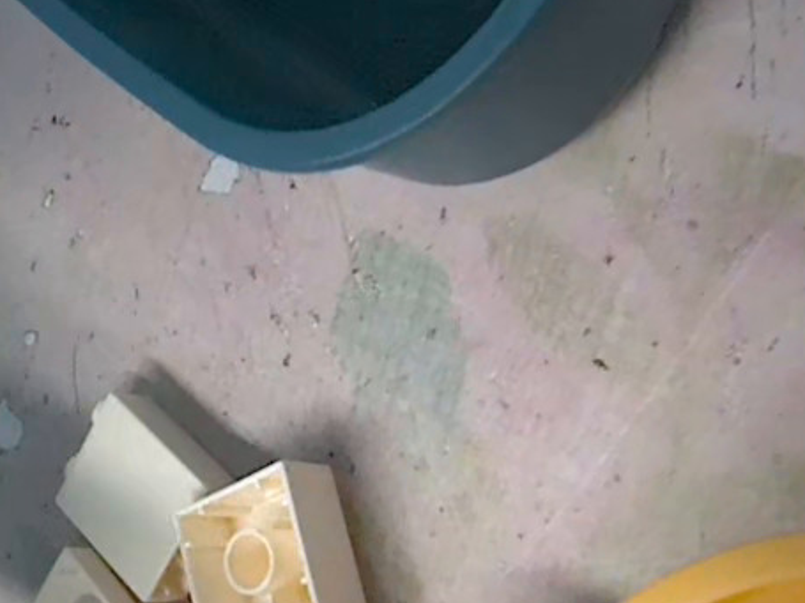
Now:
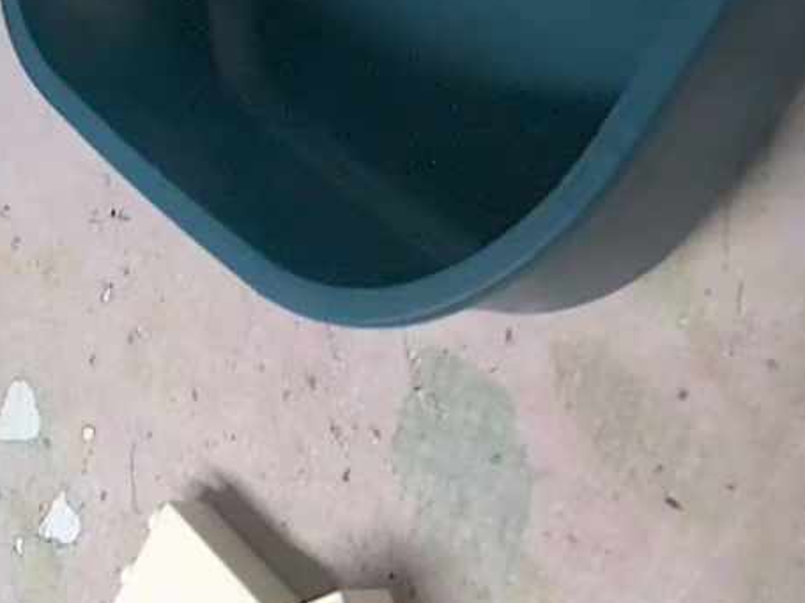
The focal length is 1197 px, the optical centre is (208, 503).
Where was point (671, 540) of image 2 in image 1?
[598, 398]
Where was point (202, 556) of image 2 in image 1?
[145, 441]
